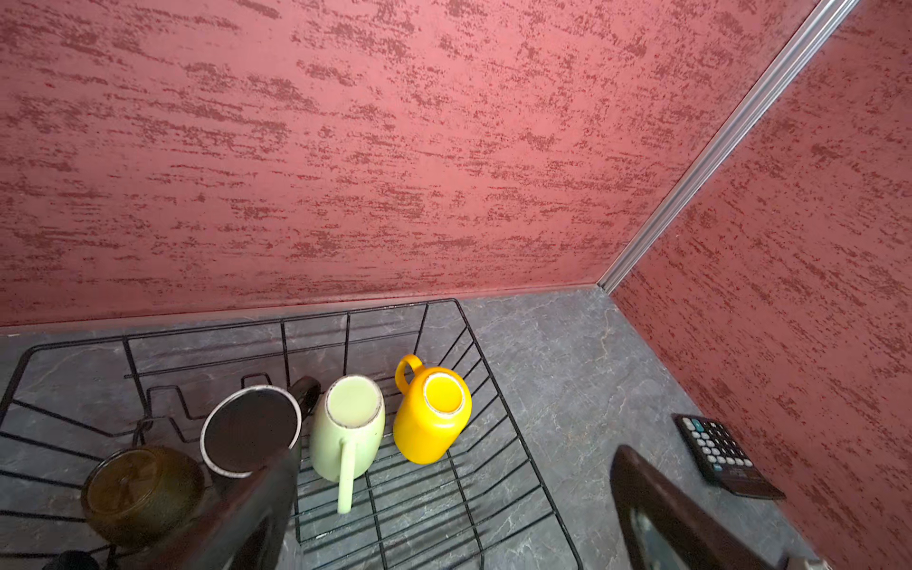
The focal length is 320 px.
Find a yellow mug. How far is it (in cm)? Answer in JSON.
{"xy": [435, 410], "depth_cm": 36.0}
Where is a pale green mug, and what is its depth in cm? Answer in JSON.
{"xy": [349, 414], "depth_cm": 32.1}
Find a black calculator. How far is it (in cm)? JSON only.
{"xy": [726, 466], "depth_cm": 56.6}
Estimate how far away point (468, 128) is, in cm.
44.2
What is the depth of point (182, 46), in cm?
28.9
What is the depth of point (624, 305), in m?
0.892
